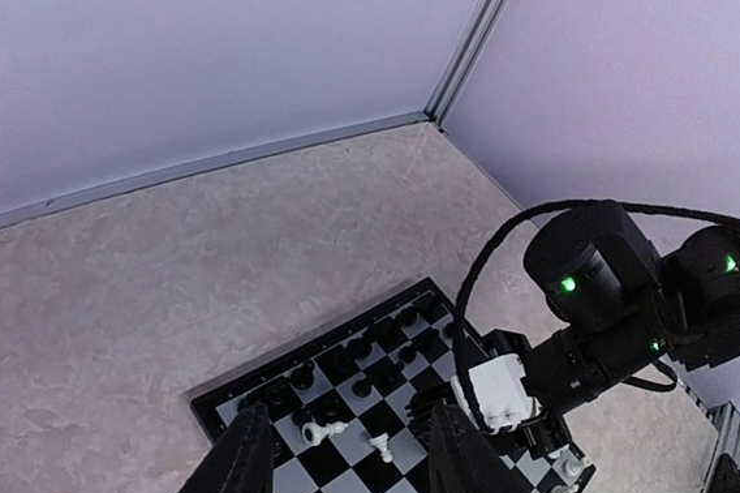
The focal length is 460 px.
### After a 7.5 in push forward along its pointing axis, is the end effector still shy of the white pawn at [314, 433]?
No.

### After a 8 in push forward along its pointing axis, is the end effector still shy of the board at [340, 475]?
No.

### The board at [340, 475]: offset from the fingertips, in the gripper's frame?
Left by 0.1 in, down by 9.4 in and forward by 4.9 in.

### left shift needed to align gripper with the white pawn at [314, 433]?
Yes.

